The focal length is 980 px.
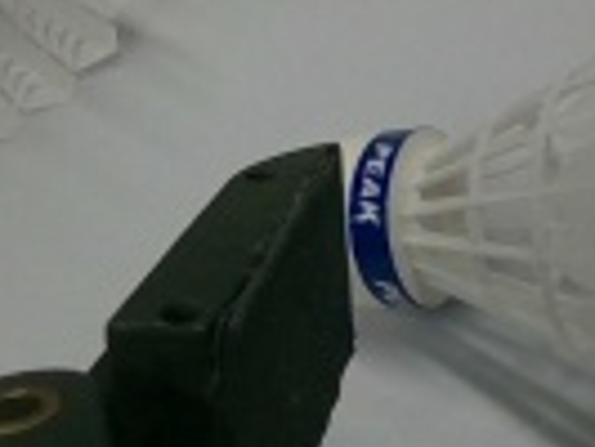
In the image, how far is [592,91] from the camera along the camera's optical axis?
11.2 cm

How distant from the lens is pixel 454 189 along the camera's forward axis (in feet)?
0.412

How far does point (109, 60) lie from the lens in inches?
7.89

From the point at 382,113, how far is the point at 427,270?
51 millimetres

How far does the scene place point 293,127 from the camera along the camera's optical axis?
177 millimetres

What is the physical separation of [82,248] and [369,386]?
0.057 meters

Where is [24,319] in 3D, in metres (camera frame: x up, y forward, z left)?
(-0.014, 0.168, 0.041)

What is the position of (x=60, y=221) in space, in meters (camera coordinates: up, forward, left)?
(0.001, 0.178, 0.038)

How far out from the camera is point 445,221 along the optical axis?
12.5cm

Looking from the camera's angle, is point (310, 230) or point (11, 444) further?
point (310, 230)

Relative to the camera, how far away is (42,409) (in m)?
0.074

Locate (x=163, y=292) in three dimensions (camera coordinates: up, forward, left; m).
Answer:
(-0.005, 0.078, 0.009)

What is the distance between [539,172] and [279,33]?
92mm

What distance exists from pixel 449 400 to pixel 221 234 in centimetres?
6.4

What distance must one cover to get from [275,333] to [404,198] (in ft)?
0.169

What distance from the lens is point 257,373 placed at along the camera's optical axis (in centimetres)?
7.8

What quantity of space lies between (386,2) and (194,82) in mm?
40

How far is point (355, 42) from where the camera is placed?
0.612ft

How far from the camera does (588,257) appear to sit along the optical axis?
0.106 metres
